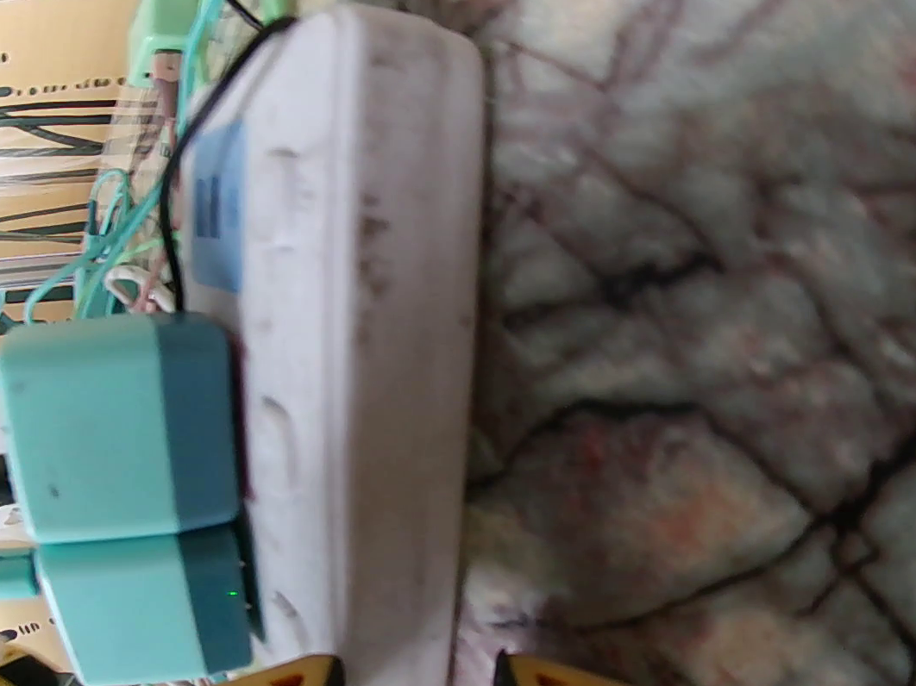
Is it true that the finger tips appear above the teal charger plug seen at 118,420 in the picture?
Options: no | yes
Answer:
no
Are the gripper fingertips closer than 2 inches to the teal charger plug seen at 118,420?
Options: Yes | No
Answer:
No
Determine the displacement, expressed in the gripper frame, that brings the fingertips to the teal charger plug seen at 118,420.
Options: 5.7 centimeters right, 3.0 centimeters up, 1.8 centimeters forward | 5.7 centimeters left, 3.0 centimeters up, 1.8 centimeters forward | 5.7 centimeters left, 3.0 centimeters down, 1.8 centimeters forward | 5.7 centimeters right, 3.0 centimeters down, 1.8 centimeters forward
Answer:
5.7 centimeters left, 3.0 centimeters up, 1.8 centimeters forward
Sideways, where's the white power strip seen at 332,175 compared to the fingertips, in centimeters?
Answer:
1.5 centimeters left.
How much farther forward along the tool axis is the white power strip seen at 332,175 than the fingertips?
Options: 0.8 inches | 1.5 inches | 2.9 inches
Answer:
0.8 inches
